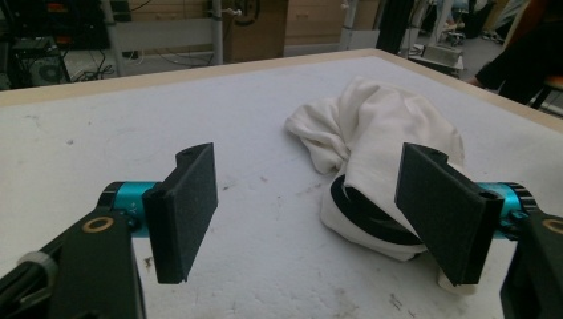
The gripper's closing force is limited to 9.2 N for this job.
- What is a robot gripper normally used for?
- It is used to grasp, hold and move objects.
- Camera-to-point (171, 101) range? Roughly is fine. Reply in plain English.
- Point (171, 101) sits 33 cm from the camera.
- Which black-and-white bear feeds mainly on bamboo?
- The giant panda
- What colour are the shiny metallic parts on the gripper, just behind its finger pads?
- Teal blue
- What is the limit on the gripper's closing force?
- 9.2 N
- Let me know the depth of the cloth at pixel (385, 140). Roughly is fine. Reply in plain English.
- The cloth at pixel (385, 140) has a depth from the camera of 20 cm.
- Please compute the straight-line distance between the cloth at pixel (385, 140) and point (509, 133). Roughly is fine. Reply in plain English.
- The straight-line distance between the cloth at pixel (385, 140) and point (509, 133) is 26 cm.
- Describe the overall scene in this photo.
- A two-fingered gripper is open over a worn, light-topped table with a crumpled piece of fabric on it. Behind the table is a cluttered room with equipment, cables and a cardboard box.
